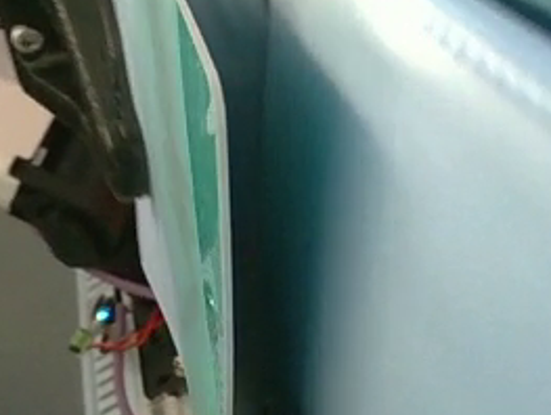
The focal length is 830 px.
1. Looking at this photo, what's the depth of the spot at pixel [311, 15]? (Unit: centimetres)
roughly 7.9 centimetres
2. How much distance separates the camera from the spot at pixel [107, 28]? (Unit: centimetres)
roughly 13.3 centimetres
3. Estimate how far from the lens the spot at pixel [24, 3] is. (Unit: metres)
roughly 0.168 metres
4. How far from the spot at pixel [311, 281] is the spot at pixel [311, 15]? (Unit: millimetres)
roughly 28 millimetres
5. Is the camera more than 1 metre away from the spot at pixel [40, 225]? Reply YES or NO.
NO
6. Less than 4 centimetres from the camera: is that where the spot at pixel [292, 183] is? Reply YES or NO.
NO
